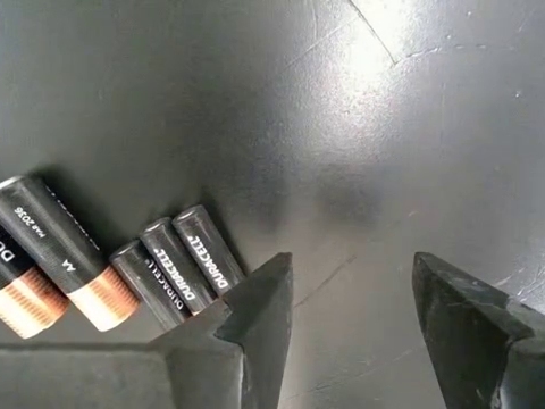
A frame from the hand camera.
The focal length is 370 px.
If the dark battery @ <201, 238> and the Duracell battery @ <22, 203> swapped places, would the dark battery @ <201, 238> end up farther right in the picture?
A: no
B: yes
Answer: A
If you're looking at the dark battery @ <201, 238> in the image and want to look at the Duracell battery @ <22, 203> next, which way do you shift your gaze, left or right?
A: left
B: right
Answer: A
